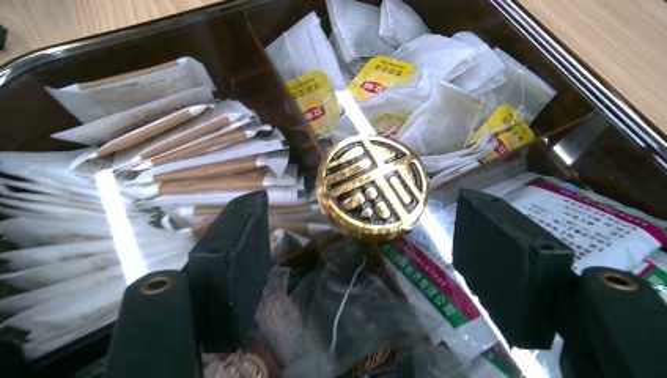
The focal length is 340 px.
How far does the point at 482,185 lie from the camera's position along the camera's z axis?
158mm

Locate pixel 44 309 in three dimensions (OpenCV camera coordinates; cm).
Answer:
(-9.2, 3.9, 10.9)

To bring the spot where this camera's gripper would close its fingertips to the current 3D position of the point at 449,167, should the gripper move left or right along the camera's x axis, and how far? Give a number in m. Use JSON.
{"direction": "right", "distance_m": 0.039}

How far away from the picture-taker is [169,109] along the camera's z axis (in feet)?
0.53

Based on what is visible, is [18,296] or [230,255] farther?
[18,296]

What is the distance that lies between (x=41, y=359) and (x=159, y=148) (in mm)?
88

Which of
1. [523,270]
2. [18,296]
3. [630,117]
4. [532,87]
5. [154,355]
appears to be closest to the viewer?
[154,355]

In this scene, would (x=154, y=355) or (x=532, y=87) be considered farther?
(x=532, y=87)

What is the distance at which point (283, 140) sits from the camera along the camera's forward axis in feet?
0.52

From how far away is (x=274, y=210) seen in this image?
128 millimetres

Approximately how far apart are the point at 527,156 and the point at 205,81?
160 mm

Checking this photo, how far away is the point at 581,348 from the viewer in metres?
0.06

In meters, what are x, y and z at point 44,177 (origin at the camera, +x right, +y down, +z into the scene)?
(-0.118, -0.005, 0.139)

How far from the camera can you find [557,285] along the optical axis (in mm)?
66

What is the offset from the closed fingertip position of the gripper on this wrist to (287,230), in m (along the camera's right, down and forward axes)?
(-0.025, 0.009, 0.011)

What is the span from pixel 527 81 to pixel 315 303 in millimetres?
150

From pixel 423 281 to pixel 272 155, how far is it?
8.3 centimetres

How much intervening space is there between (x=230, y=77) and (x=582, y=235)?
18.7cm

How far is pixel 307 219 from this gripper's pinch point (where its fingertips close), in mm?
23

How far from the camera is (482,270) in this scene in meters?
0.08

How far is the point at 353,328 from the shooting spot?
10.7 cm

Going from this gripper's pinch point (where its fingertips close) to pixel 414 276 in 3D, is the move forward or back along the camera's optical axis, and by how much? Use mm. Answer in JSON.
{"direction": "forward", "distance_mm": 28}

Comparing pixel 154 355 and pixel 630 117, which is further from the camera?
pixel 630 117

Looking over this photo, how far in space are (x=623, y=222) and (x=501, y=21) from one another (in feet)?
0.38

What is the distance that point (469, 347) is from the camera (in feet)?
0.36

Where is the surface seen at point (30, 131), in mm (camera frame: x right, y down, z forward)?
(-133, -25, 149)

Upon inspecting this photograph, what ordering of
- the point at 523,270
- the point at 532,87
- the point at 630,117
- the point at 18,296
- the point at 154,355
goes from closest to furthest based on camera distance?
1. the point at 154,355
2. the point at 523,270
3. the point at 18,296
4. the point at 630,117
5. the point at 532,87
